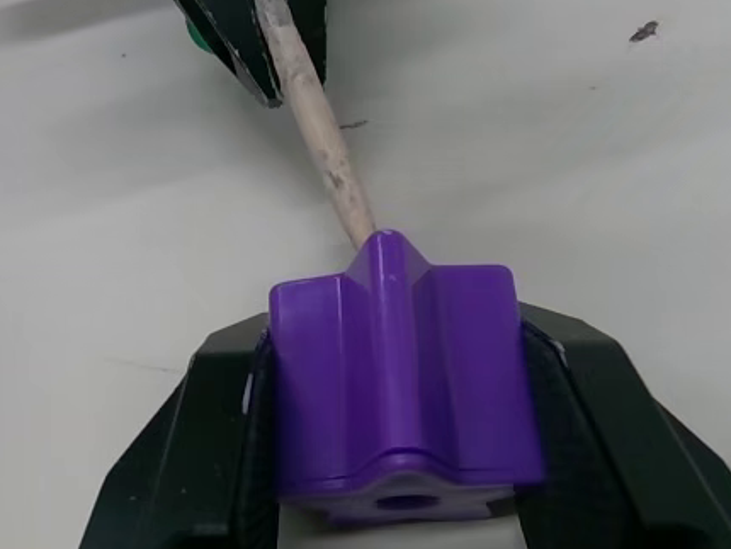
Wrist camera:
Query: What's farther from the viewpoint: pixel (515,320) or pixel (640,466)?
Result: Pixel (515,320)
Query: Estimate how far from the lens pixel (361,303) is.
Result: 0.079 m
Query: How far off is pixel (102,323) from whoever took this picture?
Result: 0.108 m
